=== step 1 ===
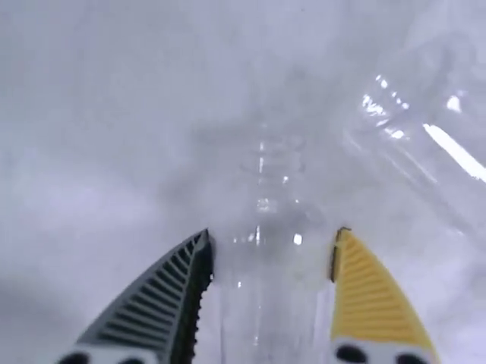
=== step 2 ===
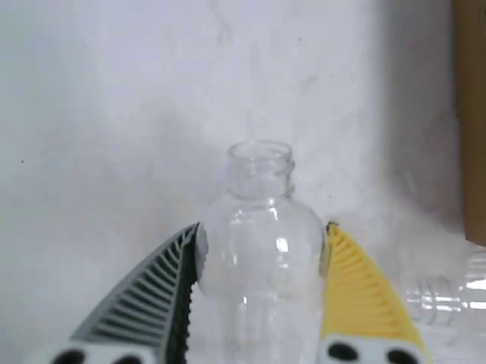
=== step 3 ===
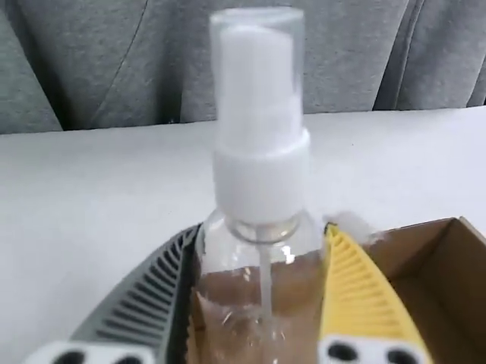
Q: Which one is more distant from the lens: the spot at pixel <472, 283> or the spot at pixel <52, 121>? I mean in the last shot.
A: the spot at pixel <52, 121>
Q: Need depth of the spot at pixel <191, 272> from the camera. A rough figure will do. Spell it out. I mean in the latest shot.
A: eleven centimetres
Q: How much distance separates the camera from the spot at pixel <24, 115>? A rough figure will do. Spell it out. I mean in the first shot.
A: twelve centimetres
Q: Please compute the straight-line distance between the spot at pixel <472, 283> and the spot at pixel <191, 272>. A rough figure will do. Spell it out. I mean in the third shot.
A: fifteen centimetres
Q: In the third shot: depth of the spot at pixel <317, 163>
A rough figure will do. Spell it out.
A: twenty-nine centimetres
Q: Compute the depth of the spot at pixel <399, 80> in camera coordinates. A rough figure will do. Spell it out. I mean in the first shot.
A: thirteen centimetres
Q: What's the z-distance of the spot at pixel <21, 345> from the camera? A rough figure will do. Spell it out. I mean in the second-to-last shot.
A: eighteen centimetres
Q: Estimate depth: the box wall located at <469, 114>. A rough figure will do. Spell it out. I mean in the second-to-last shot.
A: fifteen centimetres
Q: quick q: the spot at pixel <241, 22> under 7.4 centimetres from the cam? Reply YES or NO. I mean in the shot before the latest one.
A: NO
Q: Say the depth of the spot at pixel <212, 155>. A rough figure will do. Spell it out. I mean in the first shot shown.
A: thirteen centimetres
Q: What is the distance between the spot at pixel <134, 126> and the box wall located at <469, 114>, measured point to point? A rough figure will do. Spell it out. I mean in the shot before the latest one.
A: sixteen centimetres
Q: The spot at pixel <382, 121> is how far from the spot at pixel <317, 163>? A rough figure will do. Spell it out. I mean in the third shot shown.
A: eleven centimetres
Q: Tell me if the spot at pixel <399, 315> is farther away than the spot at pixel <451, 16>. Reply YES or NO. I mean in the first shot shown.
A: NO
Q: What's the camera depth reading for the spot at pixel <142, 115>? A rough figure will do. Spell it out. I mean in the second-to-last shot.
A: eighteen centimetres
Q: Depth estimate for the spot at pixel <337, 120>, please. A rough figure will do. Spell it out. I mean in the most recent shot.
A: thirty-four centimetres
